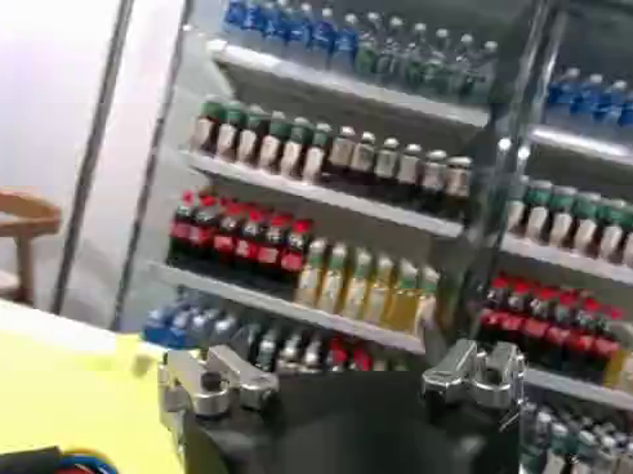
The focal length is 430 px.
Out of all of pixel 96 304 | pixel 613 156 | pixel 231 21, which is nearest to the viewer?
pixel 613 156

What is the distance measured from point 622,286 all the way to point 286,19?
1490mm

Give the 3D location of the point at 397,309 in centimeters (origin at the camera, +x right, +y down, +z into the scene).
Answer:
(24.8, 22.2, 129.0)

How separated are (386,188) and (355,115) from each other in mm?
370

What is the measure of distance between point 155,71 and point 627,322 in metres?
2.046

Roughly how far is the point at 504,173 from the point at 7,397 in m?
1.118

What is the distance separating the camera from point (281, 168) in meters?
1.332

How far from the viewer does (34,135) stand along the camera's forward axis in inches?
78.88

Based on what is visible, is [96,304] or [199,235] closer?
[199,235]

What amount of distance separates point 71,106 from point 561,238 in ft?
6.819

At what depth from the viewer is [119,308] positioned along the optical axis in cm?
126.5

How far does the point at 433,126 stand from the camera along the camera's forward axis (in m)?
1.428

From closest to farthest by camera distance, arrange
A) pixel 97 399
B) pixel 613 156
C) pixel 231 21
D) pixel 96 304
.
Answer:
pixel 97 399
pixel 613 156
pixel 231 21
pixel 96 304

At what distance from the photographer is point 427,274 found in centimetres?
128.0

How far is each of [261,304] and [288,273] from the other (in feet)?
0.422

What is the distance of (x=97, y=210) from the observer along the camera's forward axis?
1.971 m

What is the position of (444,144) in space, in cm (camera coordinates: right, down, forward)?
(46.2, -33.2, 153.5)

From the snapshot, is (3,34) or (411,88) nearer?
(411,88)

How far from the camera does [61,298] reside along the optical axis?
6.459 feet

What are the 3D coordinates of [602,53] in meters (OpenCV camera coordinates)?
(0.891, -0.571, 1.302)

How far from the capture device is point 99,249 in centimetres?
197.4

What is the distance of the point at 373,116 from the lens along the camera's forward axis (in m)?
1.502

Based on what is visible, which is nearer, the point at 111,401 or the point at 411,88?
the point at 111,401
